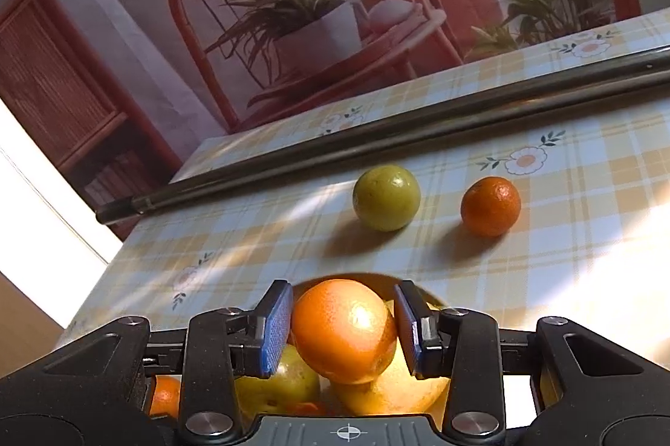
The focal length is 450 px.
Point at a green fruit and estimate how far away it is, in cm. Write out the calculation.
Position in the image: (386, 192)
Edge pixels: (352, 198), (420, 198)
Span in pixels = 420 - 352 = 68 px
True span: about 4.6 cm
Depth = focal length * true span / span in pixels = 450 * 4.6 / 68 = 30.4 cm
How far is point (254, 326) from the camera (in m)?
0.105
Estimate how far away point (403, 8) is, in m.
0.725
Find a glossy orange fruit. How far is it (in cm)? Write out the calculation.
Position in the image: (493, 203)
Edge pixels: (490, 176), (490, 236)
Span in pixels = 236 - 176 = 60 px
True span: about 3.6 cm
Depth = focal length * true span / span in pixels = 450 * 3.6 / 60 = 27.0 cm
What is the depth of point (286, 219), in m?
0.403
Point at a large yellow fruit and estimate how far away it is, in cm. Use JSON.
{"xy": [395, 391], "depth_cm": 17.0}
